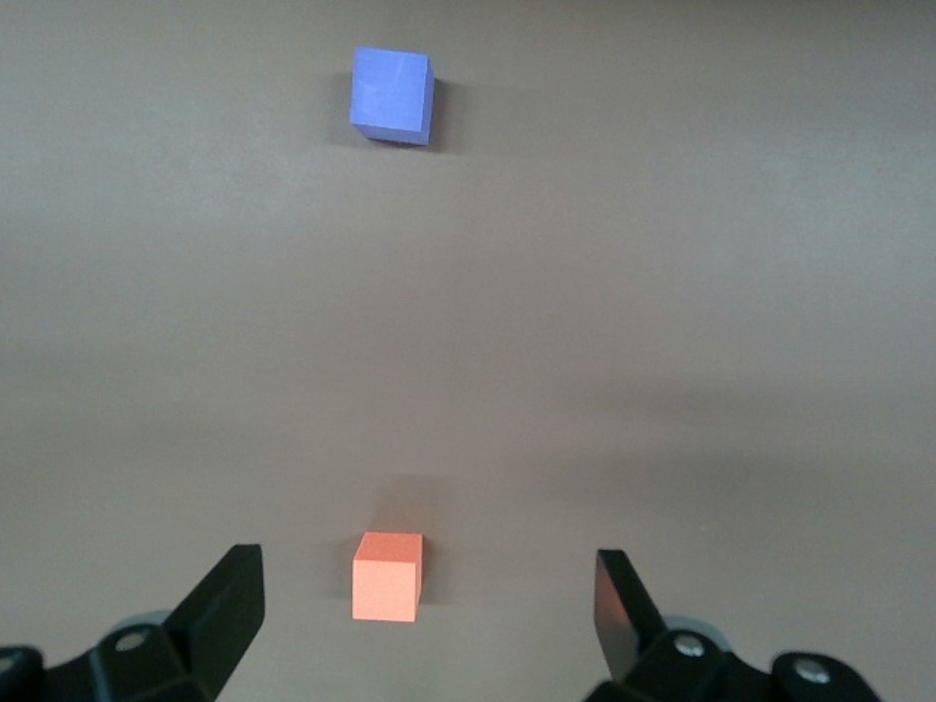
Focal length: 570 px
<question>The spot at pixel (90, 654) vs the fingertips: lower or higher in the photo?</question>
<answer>lower</answer>
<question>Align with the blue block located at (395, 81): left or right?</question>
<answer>left</answer>
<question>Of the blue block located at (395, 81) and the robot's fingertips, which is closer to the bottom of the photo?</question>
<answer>the robot's fingertips</answer>
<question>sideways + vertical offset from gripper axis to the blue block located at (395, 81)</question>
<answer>left 4.7 centimeters, up 24.3 centimeters</answer>
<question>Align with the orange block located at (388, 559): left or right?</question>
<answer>left</answer>
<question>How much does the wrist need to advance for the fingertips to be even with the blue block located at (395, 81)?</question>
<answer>31.8 centimeters</answer>
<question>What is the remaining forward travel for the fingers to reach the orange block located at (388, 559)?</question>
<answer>35.4 centimeters</answer>
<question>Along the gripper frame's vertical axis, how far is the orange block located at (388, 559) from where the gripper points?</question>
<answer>down 17.8 centimeters</answer>
